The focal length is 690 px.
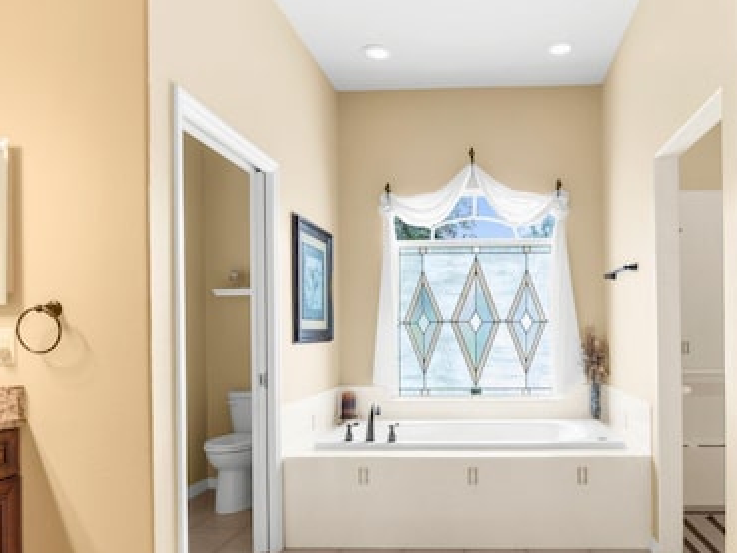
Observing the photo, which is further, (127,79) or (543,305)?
(543,305)

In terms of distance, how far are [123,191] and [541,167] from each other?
315 centimetres

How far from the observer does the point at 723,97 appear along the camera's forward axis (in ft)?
7.66

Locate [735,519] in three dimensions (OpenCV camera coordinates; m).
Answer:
(1.25, 0.83, 2.15)

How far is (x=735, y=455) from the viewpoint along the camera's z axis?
216cm

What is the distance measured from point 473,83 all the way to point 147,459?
3.46 meters

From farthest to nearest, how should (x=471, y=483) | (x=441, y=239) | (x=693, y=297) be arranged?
(x=441, y=239) > (x=693, y=297) > (x=471, y=483)

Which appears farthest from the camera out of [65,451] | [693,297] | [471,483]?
[693,297]

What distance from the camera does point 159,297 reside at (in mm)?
2489

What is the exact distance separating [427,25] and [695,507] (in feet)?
11.0

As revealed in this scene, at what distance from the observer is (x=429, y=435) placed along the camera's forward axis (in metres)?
4.54

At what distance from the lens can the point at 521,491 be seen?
138 inches

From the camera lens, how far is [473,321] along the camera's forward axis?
4930 mm

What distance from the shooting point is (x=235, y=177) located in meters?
5.52

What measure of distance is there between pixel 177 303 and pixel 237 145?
0.92m

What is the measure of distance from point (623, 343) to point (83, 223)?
2992mm

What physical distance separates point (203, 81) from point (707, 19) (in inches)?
76.8

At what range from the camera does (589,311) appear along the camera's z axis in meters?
4.68

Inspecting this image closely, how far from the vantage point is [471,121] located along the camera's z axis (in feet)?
16.2

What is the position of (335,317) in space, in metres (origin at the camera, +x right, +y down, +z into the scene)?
(-0.21, 0.29, 4.84)

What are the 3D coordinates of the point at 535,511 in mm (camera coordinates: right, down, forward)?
(884, 1246, 3472)

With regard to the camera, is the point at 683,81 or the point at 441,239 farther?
the point at 441,239

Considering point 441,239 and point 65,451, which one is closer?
point 65,451
